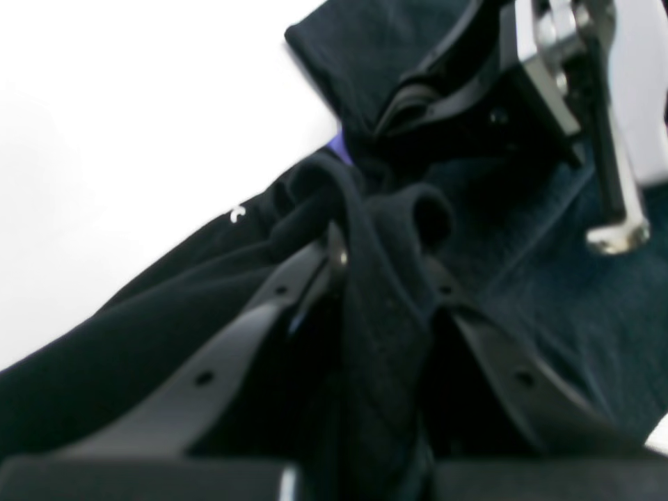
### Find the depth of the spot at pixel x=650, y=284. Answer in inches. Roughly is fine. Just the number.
7

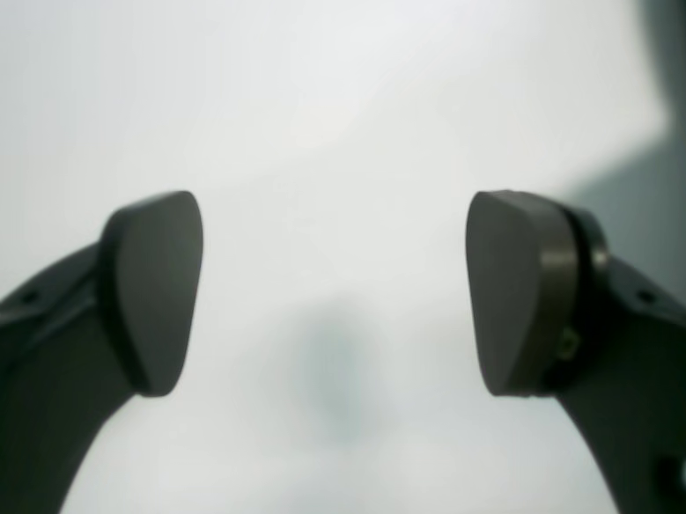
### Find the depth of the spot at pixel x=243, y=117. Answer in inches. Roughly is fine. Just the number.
8

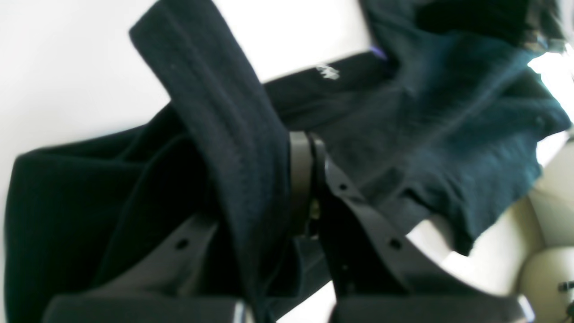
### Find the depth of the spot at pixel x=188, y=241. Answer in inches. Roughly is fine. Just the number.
3

